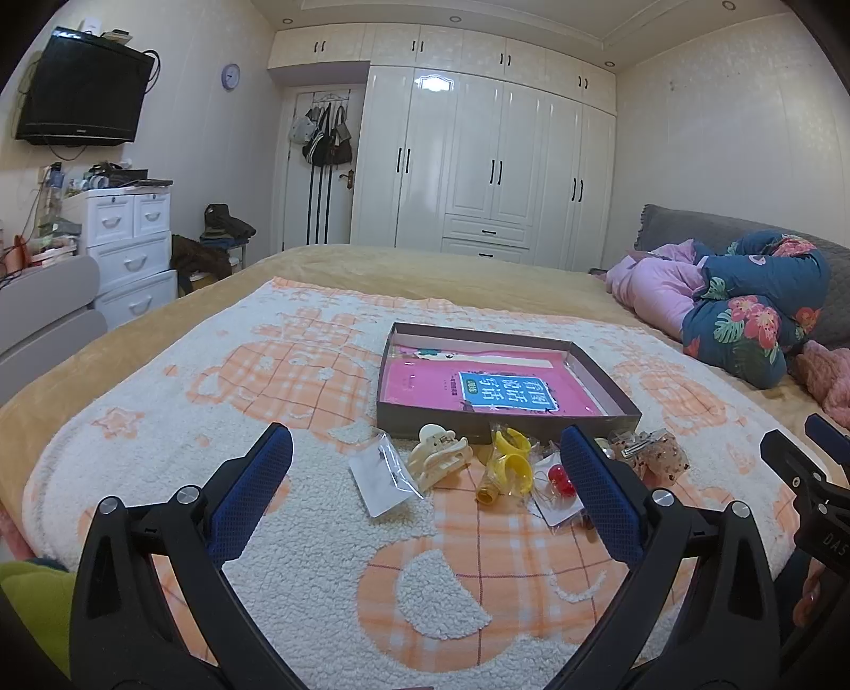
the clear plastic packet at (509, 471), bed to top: 0.028 m
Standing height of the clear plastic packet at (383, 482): 0.025 m
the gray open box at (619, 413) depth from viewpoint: 0.353 m
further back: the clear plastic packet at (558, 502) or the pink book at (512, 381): the pink book
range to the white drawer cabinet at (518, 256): 2.778 m
